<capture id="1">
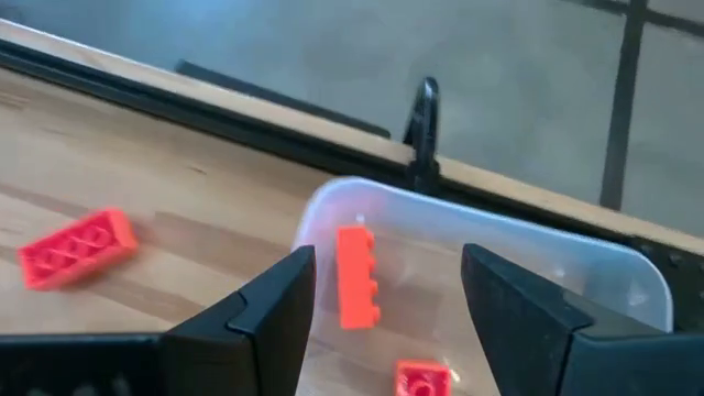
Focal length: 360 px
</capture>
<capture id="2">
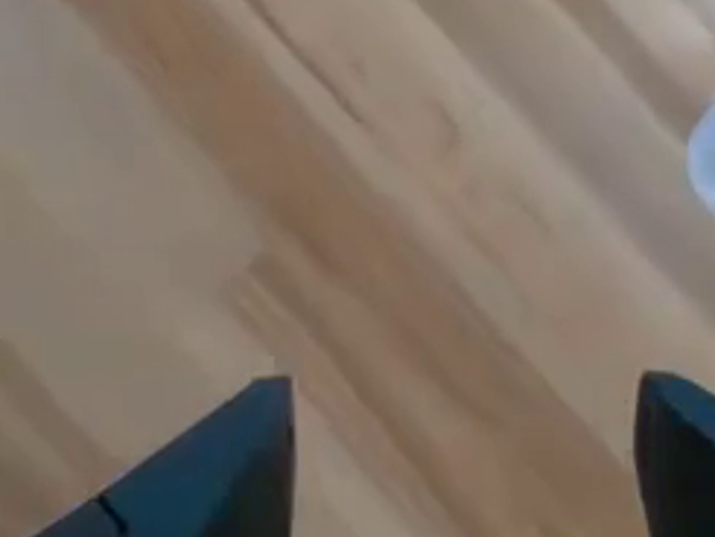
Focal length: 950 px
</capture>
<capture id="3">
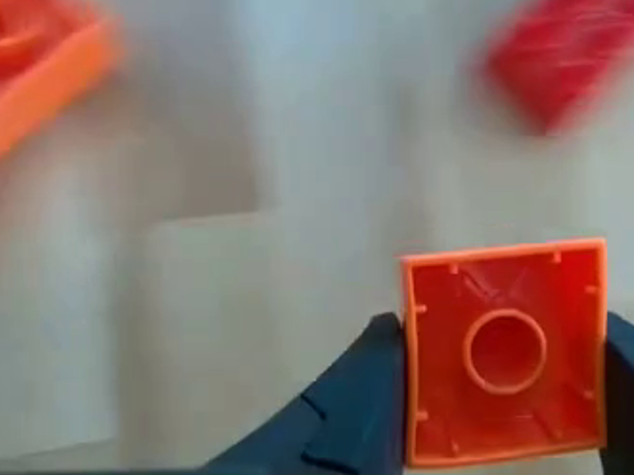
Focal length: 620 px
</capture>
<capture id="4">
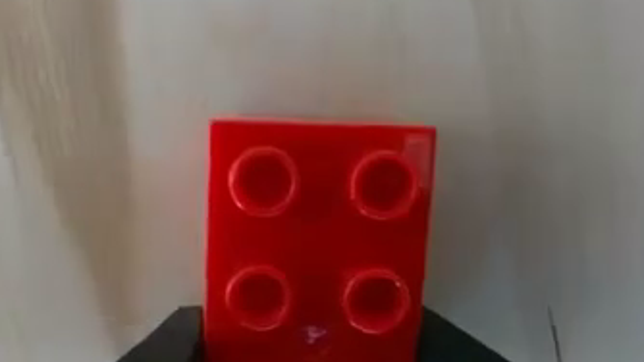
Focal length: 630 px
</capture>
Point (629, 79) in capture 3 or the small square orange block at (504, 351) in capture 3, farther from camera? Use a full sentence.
Of point (629, 79) in capture 3 and the small square orange block at (504, 351) in capture 3, the one sitting further away is point (629, 79) in capture 3.

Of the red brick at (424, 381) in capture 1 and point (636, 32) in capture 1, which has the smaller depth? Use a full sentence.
In the depth comparison of the red brick at (424, 381) in capture 1 and point (636, 32) in capture 1, the closer one is the red brick at (424, 381) in capture 1.

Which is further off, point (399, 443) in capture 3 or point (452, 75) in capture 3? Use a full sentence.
Of point (399, 443) in capture 3 and point (452, 75) in capture 3, the more distant from the viewpoint is point (452, 75) in capture 3.

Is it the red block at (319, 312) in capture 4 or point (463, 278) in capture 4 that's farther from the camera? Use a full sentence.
Of the red block at (319, 312) in capture 4 and point (463, 278) in capture 4, the camera is farther from point (463, 278) in capture 4.

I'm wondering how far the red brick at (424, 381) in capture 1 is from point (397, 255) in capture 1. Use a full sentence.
The estimated distance from the red brick at (424, 381) in capture 1 to point (397, 255) in capture 1 is 8.6 cm.

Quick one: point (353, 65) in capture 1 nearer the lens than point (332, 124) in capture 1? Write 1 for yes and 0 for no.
0

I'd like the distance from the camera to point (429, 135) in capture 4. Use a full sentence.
The picture puts point (429, 135) in capture 4 at a depth of 8.8 cm.

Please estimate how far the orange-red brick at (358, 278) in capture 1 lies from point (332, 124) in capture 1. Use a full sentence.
In the real scene, the orange-red brick at (358, 278) in capture 1 and point (332, 124) in capture 1 are separated by 13.1 cm, point to point.

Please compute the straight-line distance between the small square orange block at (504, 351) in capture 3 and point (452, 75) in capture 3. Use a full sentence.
A straight line from the small square orange block at (504, 351) in capture 3 to point (452, 75) in capture 3 would be 10.9 cm long.

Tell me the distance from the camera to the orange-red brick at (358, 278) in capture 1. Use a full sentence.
From the look of it, the orange-red brick at (358, 278) in capture 1 is 22.9 cm from the camera.

